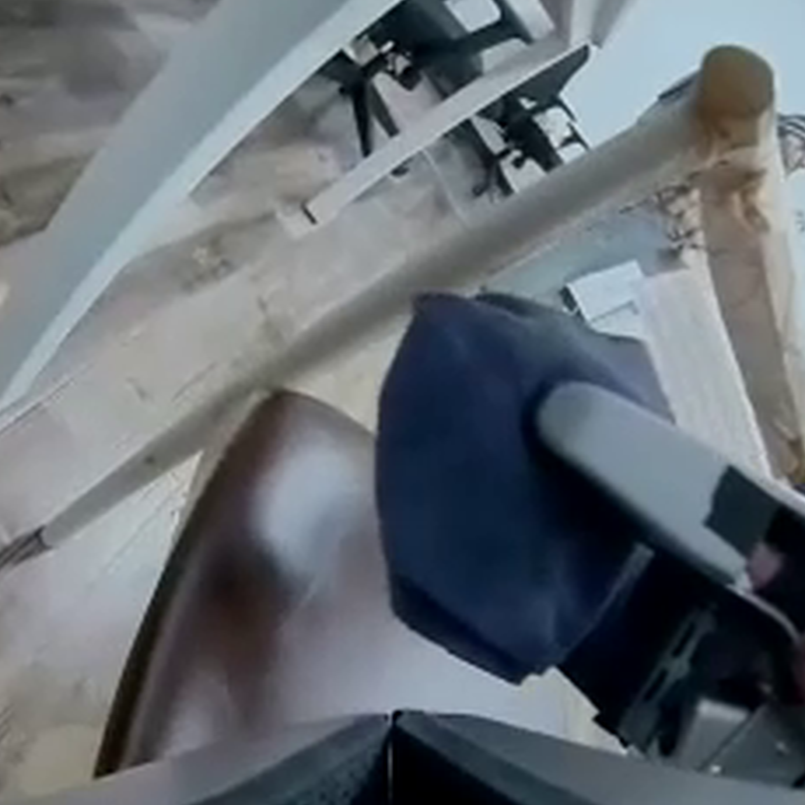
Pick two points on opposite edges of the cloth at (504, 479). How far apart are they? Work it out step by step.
Actual size ≈ 11.7 cm
Edge pixels: (456, 651), (552, 310)
Size in pixels = √((552 − 456)² + (651 − 310)²) = 354 px
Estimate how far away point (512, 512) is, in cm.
15.7
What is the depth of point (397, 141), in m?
1.020
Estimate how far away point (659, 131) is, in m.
0.162
